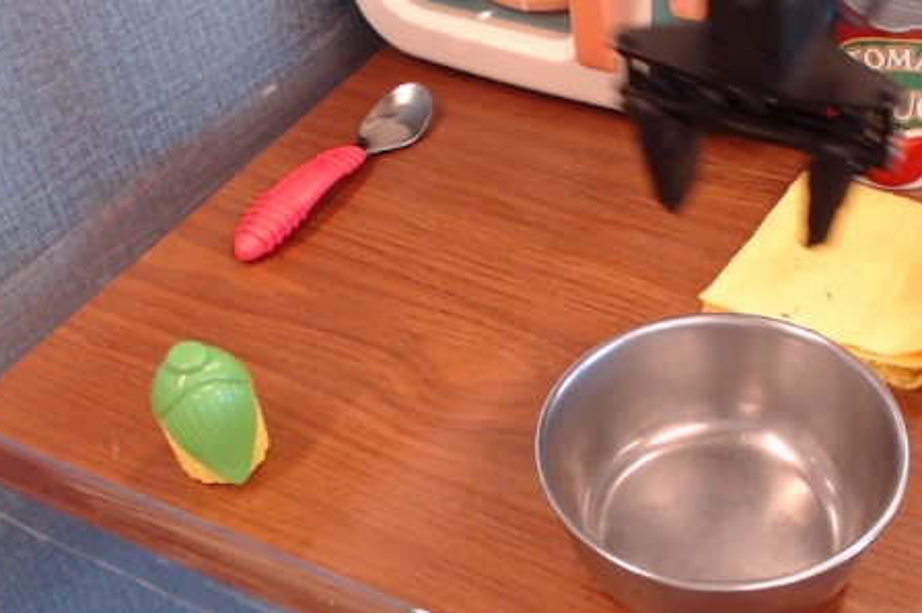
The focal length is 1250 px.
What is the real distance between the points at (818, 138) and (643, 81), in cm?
6.5
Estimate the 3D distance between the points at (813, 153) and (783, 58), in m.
0.035
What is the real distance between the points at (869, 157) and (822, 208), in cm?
2.5
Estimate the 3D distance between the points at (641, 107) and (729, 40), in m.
0.046
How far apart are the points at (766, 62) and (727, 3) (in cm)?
2.4
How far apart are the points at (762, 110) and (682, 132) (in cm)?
3.4
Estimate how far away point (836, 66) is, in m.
0.414
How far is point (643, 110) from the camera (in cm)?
43.4
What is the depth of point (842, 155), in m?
0.413
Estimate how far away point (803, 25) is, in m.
0.404
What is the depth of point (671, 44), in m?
0.426
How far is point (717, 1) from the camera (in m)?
0.389
